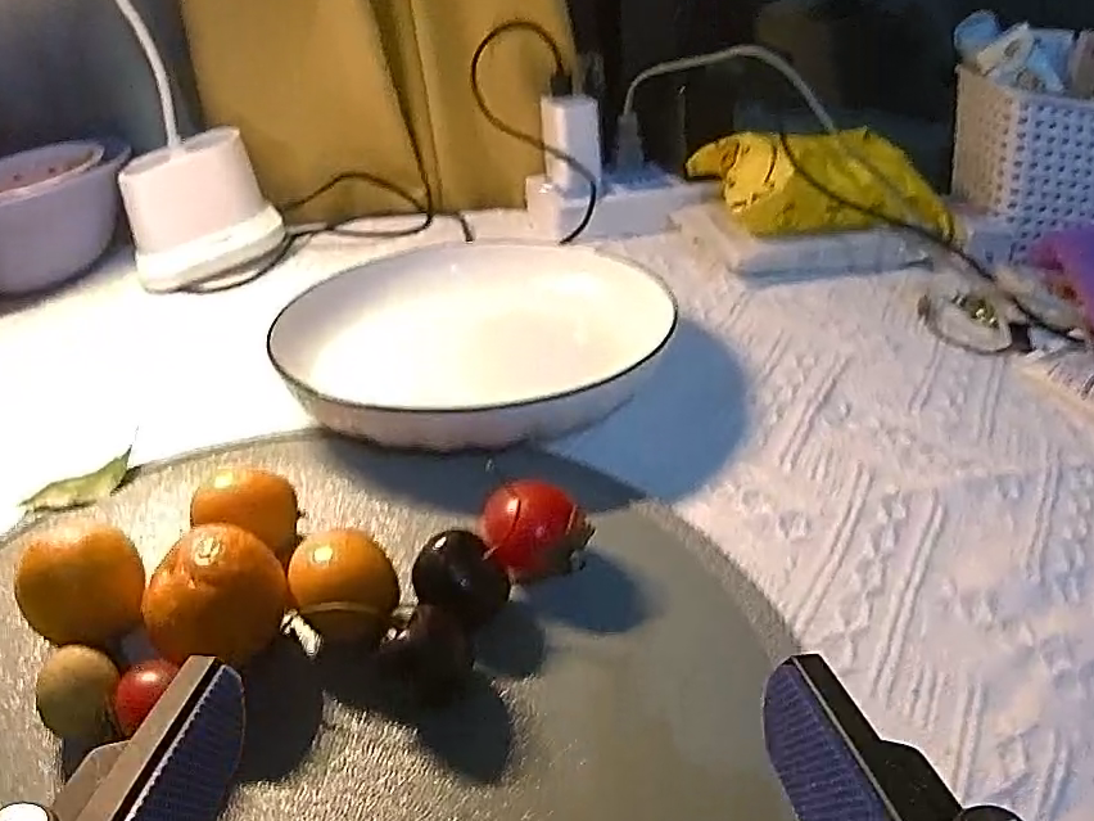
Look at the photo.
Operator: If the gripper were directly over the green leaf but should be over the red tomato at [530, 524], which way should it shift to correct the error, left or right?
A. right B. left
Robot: A
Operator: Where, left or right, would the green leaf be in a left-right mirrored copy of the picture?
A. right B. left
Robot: A
